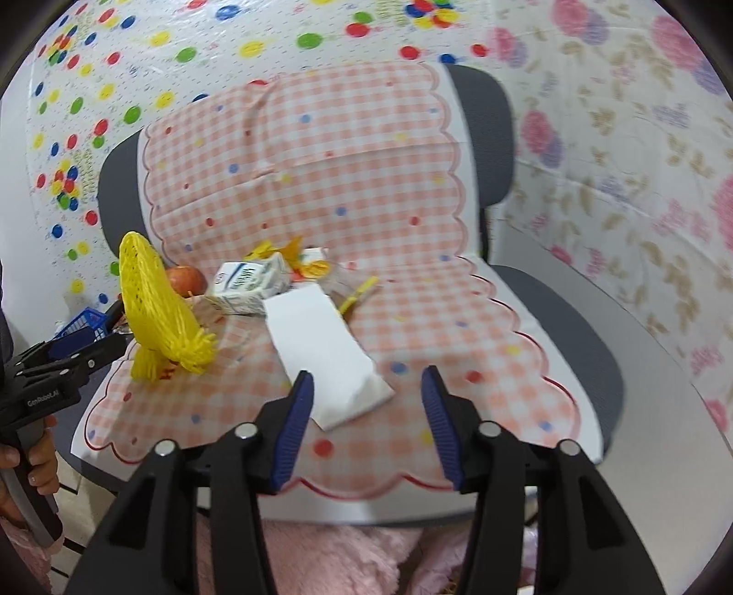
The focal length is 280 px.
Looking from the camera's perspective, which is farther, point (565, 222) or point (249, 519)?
point (565, 222)

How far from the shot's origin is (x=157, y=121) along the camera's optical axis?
13.32 inches

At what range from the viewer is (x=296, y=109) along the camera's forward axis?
0.343 metres

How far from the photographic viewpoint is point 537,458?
0.065 metres

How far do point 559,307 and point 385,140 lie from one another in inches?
13.33

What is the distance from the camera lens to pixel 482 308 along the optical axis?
0.329m

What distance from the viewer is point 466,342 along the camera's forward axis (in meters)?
0.285

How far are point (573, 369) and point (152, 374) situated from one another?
459 millimetres

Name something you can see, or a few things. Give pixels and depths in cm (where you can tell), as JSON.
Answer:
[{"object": "small milk carton", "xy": [250, 284], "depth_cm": 32.1}, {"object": "yellow foam net", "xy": [156, 316]}, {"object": "white paper sheet", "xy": [325, 348], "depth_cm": 27.7}]

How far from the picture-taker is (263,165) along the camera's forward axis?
0.373m

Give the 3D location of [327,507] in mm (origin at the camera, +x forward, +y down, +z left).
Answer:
(167, 145, 28)

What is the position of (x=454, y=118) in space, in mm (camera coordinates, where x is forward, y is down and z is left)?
(350, -295, -137)

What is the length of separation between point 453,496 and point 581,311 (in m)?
0.534

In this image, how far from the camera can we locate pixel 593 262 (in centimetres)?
42.8

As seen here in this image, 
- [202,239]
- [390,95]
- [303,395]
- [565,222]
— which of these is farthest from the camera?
[565,222]

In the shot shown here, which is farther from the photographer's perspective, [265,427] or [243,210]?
[243,210]

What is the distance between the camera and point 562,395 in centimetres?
20.3

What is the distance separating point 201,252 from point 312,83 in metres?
0.349
